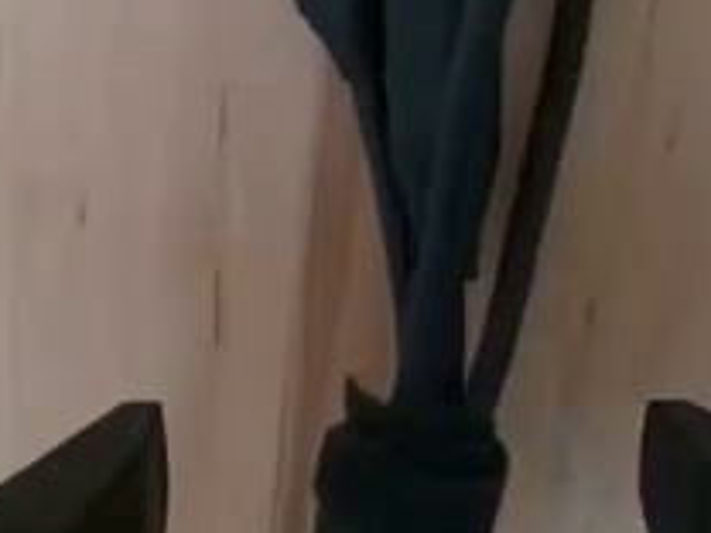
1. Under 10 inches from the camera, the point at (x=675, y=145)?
yes
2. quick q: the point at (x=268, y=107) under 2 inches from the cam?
no
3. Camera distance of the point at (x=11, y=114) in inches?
5.1 inches
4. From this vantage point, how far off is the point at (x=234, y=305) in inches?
5.1 inches
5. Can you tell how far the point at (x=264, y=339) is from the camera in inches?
5.1 inches
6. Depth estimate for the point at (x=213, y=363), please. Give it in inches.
5.2 inches
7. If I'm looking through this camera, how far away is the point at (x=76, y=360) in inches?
5.3 inches
